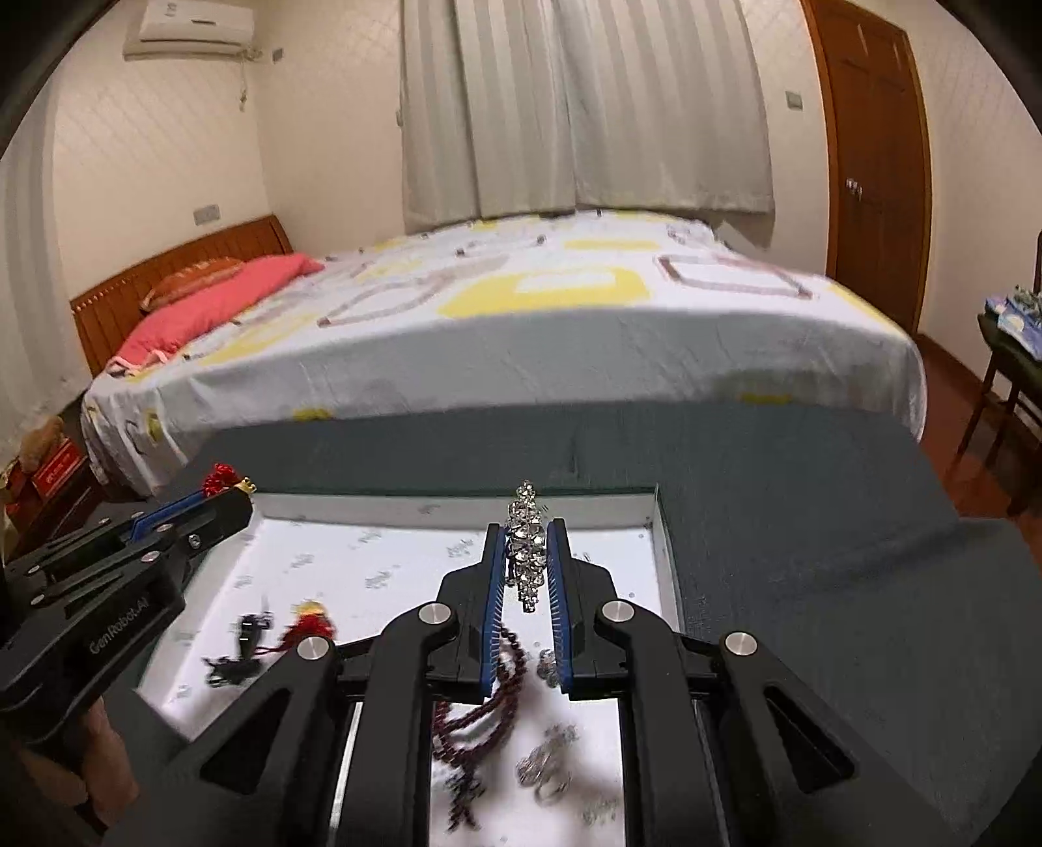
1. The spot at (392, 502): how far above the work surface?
3.3 cm
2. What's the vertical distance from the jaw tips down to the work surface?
9.5 cm
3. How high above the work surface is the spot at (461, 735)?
0.0 cm
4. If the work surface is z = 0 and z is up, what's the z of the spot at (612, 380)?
2.1 cm
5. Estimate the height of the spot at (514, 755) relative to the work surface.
0.0 cm
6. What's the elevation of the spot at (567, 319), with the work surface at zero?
8.5 cm
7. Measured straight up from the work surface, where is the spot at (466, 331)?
8.1 cm
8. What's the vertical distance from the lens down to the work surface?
19.3 cm
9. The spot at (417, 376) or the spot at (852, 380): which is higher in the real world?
the spot at (417, 376)
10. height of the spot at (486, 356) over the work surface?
5.3 cm
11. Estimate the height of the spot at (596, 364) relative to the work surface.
3.8 cm
